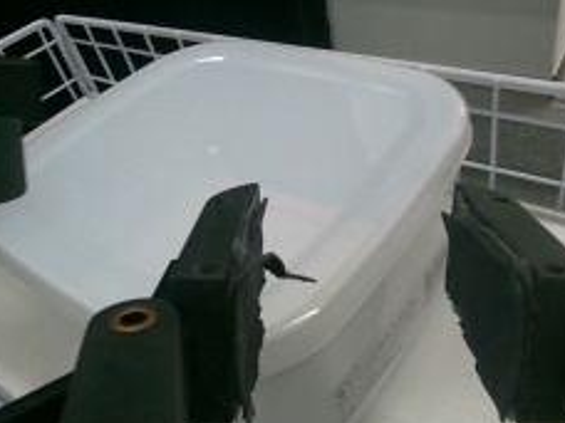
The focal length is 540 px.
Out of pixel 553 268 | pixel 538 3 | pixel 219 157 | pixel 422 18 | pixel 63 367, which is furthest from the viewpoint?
pixel 422 18

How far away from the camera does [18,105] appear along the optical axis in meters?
0.200

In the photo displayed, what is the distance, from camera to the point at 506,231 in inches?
2.97

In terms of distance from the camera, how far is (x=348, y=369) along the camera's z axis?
0.127 metres

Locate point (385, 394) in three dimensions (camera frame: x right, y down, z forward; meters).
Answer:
(0.030, 0.053, 0.156)

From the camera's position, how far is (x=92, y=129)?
179 mm

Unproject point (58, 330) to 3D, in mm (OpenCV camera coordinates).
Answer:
(-82, 44, 203)

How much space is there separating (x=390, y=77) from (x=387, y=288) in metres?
0.069

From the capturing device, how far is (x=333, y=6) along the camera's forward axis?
181.3 centimetres

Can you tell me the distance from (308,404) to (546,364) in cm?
6.6

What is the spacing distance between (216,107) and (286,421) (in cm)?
10.1

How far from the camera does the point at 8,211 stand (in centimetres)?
15.4

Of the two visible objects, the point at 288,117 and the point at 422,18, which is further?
the point at 422,18

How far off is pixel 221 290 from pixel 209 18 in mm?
1430

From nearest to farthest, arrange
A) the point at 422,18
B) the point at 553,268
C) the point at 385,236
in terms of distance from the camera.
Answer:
the point at 553,268
the point at 385,236
the point at 422,18

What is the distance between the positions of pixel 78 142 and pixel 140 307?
123 millimetres

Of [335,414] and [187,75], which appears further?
[187,75]

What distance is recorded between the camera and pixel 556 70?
1.526 metres

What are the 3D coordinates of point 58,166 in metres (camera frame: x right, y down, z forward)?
(-0.068, -0.014, 0.167)

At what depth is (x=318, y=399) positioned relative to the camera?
12.3cm

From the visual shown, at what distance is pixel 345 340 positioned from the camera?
0.121m

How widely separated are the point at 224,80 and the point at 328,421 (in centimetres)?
11.7

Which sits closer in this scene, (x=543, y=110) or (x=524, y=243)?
(x=524, y=243)
